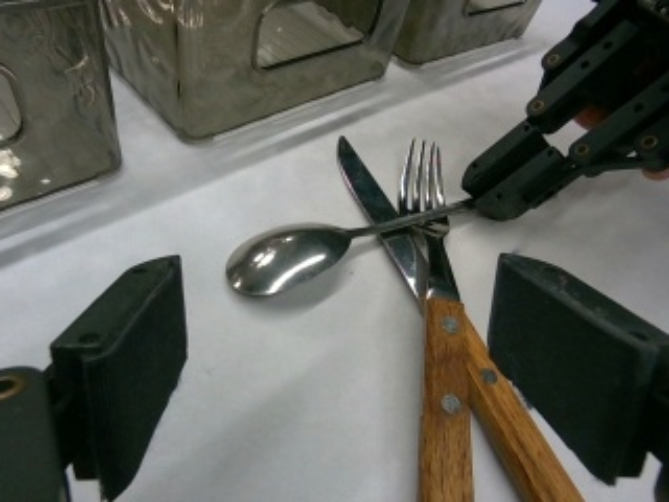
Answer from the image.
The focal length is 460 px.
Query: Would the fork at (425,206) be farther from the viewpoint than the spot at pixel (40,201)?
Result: yes
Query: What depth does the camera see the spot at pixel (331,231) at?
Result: approximately 189 mm
